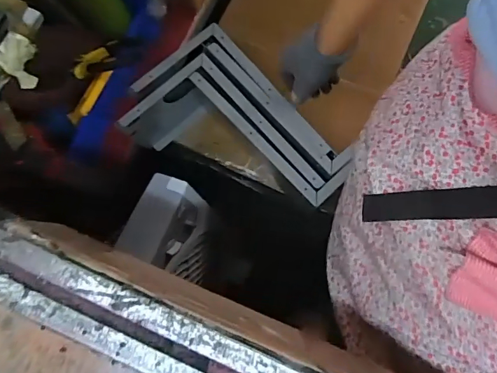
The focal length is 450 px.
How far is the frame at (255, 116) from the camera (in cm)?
64.6
